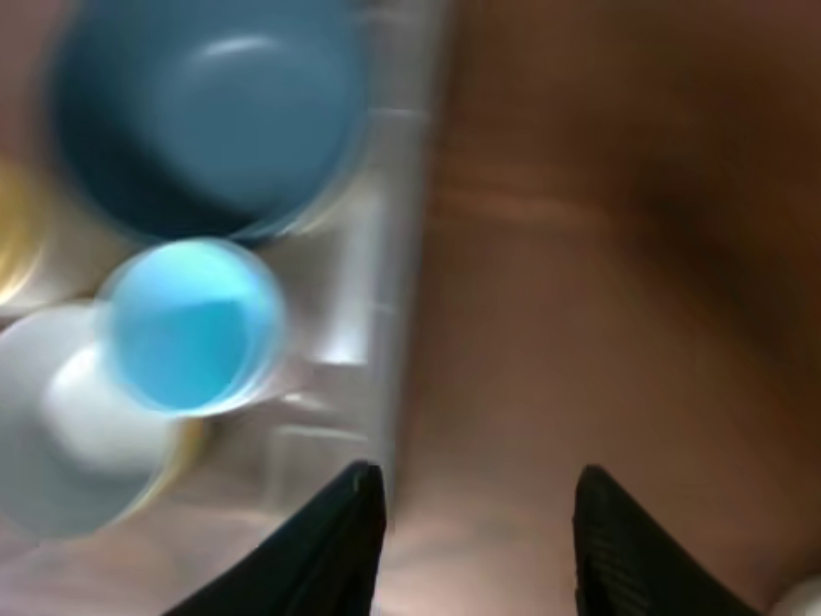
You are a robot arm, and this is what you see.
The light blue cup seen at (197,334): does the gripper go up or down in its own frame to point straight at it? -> down
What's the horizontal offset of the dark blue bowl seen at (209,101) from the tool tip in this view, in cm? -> 16.3 left
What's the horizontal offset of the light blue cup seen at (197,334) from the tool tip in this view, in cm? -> 12.7 left
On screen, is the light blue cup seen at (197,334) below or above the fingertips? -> above
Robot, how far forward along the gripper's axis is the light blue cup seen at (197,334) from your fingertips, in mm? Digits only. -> 153
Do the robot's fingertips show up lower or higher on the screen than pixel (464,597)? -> higher
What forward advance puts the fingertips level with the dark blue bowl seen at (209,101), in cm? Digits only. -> 28.6
